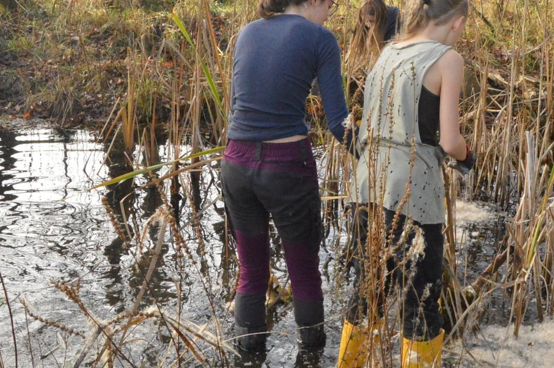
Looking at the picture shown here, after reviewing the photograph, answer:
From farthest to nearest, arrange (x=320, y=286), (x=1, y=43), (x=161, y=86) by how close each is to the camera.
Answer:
(x=1, y=43), (x=161, y=86), (x=320, y=286)

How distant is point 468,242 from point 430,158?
2.28m

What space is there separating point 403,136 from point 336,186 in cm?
244

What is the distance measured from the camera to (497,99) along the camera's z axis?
6341mm

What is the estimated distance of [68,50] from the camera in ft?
31.2

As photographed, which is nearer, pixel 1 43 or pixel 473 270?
pixel 473 270

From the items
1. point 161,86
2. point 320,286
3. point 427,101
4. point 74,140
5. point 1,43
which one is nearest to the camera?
point 427,101

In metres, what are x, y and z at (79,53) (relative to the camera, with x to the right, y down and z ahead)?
(-2.21, -1.50, 9.49)

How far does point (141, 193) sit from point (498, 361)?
143 inches

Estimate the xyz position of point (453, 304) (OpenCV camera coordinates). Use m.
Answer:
(0.91, 0.62, 4.07)

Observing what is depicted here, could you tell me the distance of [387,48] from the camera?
3075mm

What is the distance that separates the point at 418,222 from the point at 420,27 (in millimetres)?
739

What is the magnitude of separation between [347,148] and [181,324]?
4.95 feet

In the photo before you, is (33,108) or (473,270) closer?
(473,270)

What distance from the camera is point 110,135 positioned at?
8.15m

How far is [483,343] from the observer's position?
3.91m

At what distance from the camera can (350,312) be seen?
3.62 metres

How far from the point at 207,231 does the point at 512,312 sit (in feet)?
8.15

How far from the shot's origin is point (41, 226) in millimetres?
5722

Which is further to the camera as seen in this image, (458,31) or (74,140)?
(74,140)

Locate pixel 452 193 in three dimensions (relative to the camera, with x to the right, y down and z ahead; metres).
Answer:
(0.88, 0.05, 3.96)

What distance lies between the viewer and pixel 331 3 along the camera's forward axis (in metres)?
3.36

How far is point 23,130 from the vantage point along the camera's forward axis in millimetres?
8369
